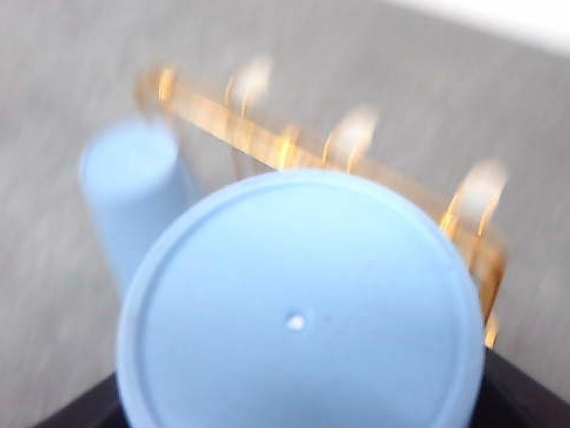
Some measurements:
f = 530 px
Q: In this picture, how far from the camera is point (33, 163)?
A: Its depth is about 21.4 inches.
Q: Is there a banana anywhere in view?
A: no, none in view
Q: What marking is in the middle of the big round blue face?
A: There's a small whitish dot at its center.
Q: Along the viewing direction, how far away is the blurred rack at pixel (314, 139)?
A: About 20.4 inches.
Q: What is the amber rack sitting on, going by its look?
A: a grey surface
